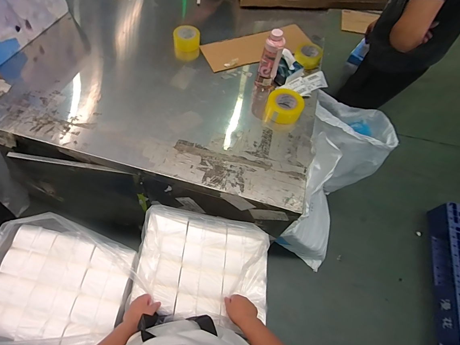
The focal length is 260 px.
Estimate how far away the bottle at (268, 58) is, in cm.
99.5
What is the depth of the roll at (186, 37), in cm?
119.0
